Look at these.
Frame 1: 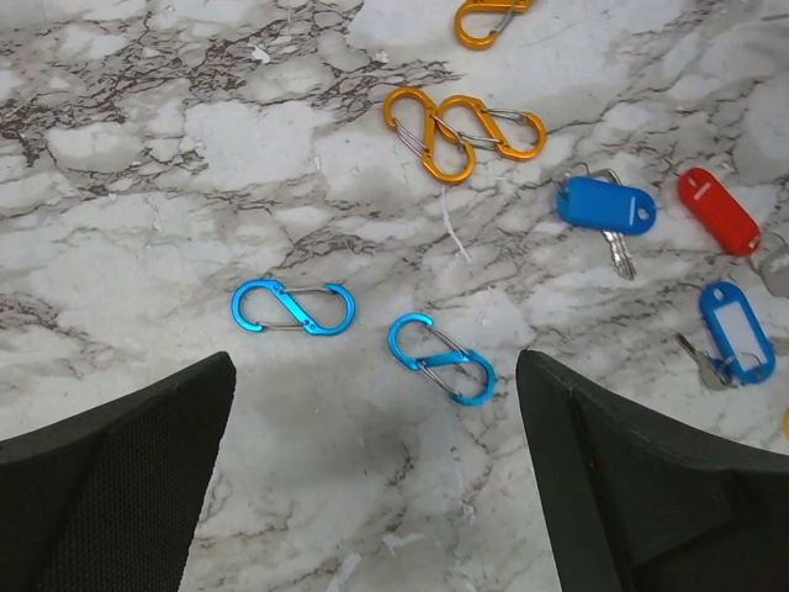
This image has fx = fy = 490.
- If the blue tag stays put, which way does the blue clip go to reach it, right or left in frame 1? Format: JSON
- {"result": "right"}
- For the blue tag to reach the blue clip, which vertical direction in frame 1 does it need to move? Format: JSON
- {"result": "down"}
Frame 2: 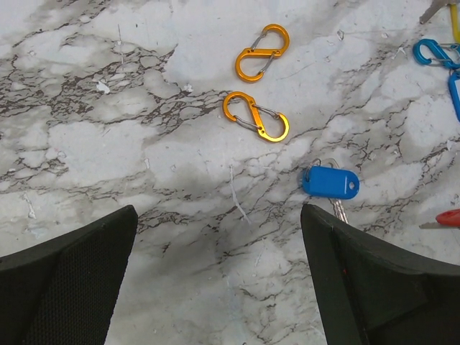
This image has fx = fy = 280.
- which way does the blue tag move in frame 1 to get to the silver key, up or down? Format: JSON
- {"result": "down"}
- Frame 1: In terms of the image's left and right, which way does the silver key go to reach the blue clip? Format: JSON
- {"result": "left"}
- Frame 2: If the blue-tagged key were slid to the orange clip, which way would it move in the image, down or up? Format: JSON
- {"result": "up"}
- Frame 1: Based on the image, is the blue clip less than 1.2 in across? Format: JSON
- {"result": true}
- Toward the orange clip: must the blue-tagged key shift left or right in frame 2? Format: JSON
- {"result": "left"}
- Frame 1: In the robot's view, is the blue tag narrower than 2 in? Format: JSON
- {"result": true}
